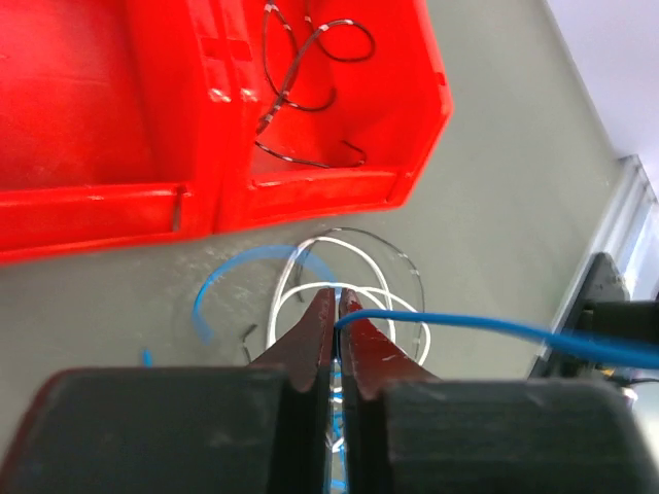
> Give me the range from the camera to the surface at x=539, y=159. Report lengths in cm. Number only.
42
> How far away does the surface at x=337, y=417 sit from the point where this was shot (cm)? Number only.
11
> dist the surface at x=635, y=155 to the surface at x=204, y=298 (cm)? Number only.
63
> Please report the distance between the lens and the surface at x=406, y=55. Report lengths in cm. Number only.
21
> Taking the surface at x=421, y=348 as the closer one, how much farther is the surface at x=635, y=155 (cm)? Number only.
28
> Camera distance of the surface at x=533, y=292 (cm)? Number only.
37
